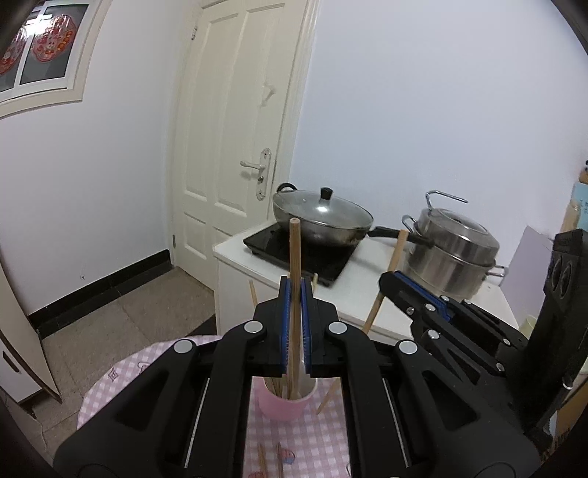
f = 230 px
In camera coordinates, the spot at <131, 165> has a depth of 114.0 cm.
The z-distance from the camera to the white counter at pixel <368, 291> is 56.7 cm.
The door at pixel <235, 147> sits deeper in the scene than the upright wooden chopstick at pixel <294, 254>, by 94.9 cm.
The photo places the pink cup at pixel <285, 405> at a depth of 23.7 cm.
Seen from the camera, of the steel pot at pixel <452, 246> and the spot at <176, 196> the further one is the spot at <176, 196>.
